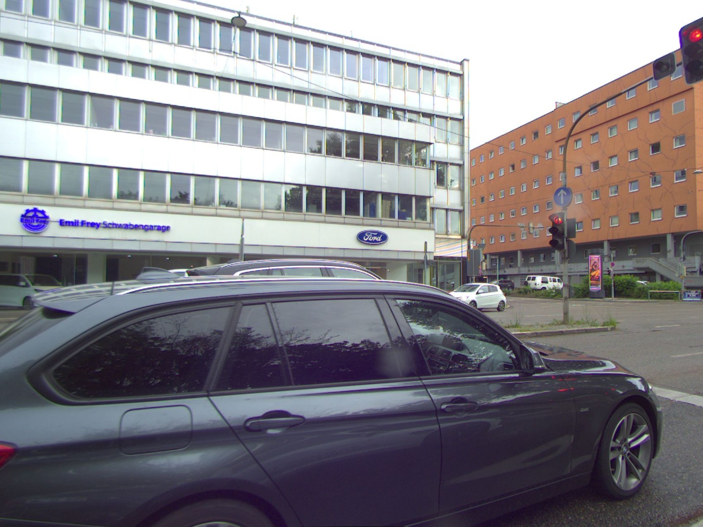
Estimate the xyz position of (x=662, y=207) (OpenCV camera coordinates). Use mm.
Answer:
(37435, -6449, 51366)

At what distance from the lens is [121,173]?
952 inches

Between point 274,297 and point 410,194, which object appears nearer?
point 274,297

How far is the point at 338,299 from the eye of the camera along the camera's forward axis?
2.14m

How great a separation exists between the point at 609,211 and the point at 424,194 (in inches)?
1647

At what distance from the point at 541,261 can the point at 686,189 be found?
22811mm

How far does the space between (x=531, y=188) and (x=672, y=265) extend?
2614cm

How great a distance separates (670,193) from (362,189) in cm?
4245

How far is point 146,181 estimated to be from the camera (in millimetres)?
28034

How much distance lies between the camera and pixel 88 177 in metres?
24.8

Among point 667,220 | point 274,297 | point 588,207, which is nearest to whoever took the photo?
point 274,297

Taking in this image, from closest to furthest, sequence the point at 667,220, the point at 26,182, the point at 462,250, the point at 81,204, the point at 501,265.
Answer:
the point at 81,204 → the point at 26,182 → the point at 462,250 → the point at 667,220 → the point at 501,265

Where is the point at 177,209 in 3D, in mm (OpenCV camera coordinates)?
(-9284, -2777, 23287)

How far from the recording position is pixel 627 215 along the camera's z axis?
55683mm

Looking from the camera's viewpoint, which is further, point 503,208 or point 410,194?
point 503,208

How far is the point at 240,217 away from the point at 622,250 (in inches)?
2263

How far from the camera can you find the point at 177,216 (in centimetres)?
2328

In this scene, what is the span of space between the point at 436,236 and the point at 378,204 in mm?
6978

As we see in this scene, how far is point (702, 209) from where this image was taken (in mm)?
48957

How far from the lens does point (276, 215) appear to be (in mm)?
25172

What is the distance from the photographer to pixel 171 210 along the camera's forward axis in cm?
2318

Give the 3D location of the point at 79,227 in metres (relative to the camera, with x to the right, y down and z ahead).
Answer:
(-13.40, -1.71, 21.67)
